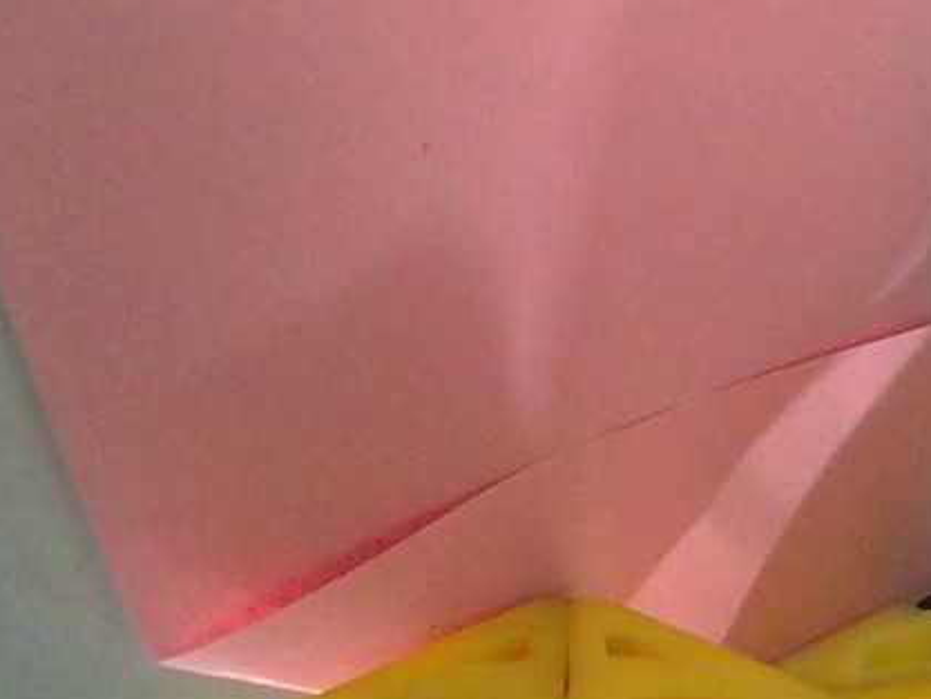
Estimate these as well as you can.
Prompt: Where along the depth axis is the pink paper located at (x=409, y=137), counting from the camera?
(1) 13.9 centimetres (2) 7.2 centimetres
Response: (2) 7.2 centimetres

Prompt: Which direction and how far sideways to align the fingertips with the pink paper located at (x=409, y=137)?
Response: 1.3 centimetres to the left

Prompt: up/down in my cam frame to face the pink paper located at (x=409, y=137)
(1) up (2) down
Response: (1) up

